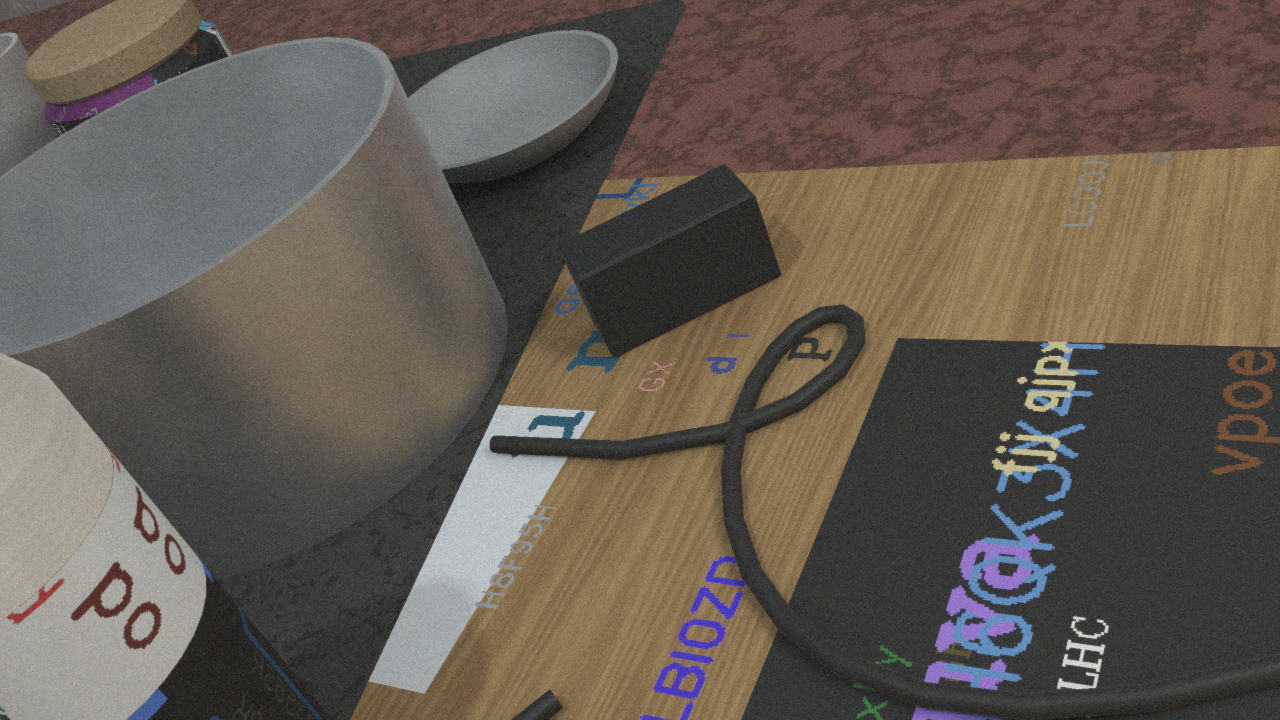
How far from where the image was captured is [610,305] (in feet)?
1.27

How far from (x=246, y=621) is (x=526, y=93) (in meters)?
0.34

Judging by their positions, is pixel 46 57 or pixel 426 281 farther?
pixel 46 57

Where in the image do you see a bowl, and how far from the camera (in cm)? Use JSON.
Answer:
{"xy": [515, 103], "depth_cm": 56.1}

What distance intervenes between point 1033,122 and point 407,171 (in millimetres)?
1599

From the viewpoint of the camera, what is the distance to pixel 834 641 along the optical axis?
0.942 feet

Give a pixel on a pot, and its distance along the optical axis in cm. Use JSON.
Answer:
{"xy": [273, 330], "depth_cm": 33.9}

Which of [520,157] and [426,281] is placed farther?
[520,157]

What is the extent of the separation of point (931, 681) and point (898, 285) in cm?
14.3

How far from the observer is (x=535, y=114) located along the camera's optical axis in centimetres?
54.7

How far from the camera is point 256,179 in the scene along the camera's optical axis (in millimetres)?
480

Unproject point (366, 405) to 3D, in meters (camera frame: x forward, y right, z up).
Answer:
(0.365, -0.080, -0.013)

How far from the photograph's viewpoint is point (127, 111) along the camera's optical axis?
1.492ft

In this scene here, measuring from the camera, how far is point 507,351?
0.42m

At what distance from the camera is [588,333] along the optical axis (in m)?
0.41

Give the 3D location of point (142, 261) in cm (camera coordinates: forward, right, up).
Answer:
(47.6, -19.0, 3.8)

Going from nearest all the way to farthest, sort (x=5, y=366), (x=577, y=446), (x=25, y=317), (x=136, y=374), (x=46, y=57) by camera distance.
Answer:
(x=5, y=366) < (x=136, y=374) < (x=577, y=446) < (x=25, y=317) < (x=46, y=57)

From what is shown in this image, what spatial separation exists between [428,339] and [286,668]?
0.13 meters

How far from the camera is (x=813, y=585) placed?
30.1 centimetres
